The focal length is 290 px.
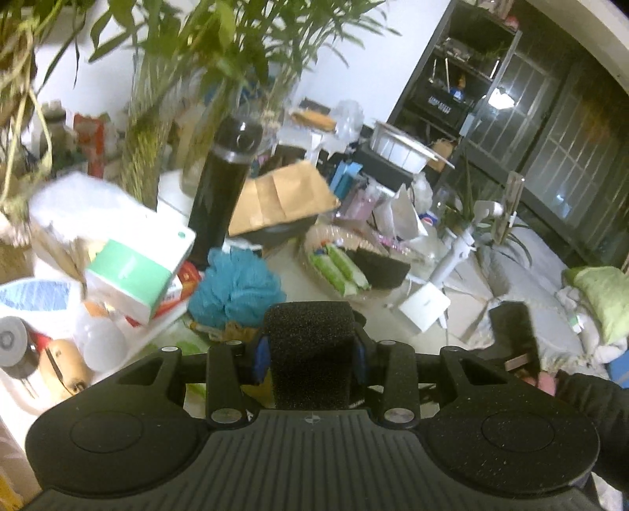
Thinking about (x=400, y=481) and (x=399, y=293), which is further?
(x=399, y=293)

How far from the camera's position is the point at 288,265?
1.823 feet

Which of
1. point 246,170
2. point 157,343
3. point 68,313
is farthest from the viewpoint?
point 246,170

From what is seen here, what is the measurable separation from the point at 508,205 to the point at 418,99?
0.934 meters

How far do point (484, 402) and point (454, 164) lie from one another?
1.473m

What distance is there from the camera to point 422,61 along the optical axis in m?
1.086

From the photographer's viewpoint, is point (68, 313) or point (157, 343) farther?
point (157, 343)

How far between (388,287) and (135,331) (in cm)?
48.2

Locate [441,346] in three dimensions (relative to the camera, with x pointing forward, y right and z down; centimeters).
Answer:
(56.1, 27.6, 17.9)

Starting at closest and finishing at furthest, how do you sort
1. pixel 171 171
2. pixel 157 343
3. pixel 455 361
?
pixel 455 361 < pixel 157 343 < pixel 171 171

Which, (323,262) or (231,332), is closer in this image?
(231,332)

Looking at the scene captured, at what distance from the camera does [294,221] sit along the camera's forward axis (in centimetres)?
54.6

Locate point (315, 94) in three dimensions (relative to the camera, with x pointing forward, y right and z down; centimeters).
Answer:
(134.4, 2.3, -87.3)

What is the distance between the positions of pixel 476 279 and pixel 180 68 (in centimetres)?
165.0

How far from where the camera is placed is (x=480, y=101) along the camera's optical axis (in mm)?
1090

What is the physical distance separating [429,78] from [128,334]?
1488 millimetres

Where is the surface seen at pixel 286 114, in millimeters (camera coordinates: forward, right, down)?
(868, -82, -483)

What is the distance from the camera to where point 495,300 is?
126.4 centimetres

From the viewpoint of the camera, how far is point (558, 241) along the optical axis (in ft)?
5.627

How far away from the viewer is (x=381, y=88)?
1.223 metres

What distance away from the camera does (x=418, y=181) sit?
1.134 metres

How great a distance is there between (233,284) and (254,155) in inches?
6.74

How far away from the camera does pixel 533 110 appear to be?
152.2 cm
